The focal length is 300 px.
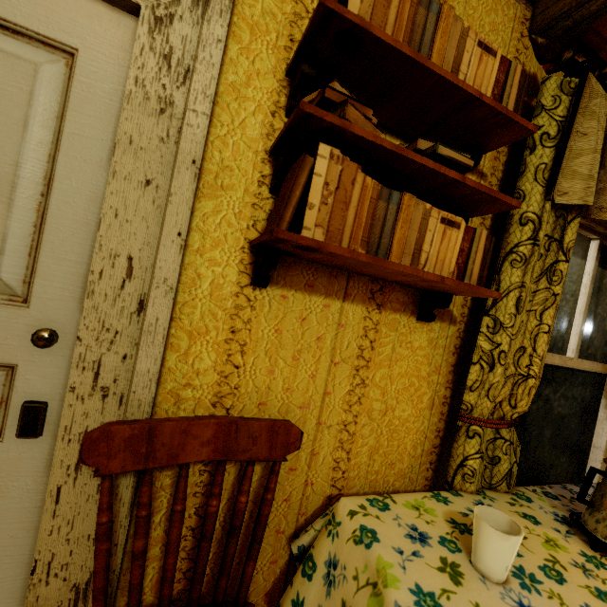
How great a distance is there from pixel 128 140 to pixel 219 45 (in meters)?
0.36

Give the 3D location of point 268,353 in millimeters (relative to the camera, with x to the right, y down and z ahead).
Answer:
(-116, 167, 1019)

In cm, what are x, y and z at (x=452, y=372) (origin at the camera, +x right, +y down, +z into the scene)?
(65, 30, 132)

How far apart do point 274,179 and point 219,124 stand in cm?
22

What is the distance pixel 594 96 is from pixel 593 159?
25 cm

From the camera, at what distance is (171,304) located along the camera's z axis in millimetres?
850

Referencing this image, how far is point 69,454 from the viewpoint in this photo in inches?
33.0

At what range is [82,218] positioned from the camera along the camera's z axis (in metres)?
0.85

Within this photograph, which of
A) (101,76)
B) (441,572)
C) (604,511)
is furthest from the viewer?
(604,511)

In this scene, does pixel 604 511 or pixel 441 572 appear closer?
pixel 441 572

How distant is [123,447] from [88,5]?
3.78 feet

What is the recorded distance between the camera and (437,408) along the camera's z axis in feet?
4.29

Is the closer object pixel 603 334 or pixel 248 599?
pixel 248 599

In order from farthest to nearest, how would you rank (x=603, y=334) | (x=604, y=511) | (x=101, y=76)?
(x=603, y=334) > (x=604, y=511) > (x=101, y=76)

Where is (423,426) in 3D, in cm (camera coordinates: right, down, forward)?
(51, 52, 129)

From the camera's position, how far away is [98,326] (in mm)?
837

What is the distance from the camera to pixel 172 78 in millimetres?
850

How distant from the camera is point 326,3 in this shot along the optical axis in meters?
0.70

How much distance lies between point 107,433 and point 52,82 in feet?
3.03

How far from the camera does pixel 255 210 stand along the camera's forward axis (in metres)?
0.96

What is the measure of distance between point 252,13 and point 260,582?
1.87 meters

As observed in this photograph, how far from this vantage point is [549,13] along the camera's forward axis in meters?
1.24
